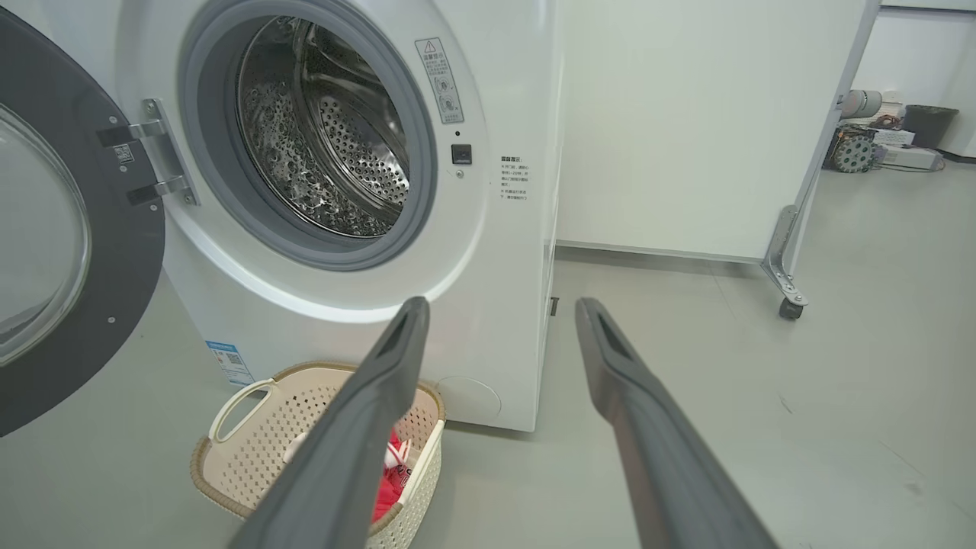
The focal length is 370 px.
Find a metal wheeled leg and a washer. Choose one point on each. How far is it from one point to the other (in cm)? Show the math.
Metal wheeled leg: at (794, 302), depth ≈ 86.1 cm
Washer: at (320, 136), depth ≈ 81.3 cm
Offset across the image ≈ 116.2 cm
Depth offset = 86.1 - 81.3 = 4.8 cm
Distance = sqrt(offset across the image^2 + depth offset^2) = sqrt(116.2^2 + 4.8^2) = 116.3 cm
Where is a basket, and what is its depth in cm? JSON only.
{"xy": [235, 462], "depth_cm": 49.8}
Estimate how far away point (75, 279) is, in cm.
38.9
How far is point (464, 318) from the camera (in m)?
0.50
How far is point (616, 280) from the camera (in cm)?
108.0
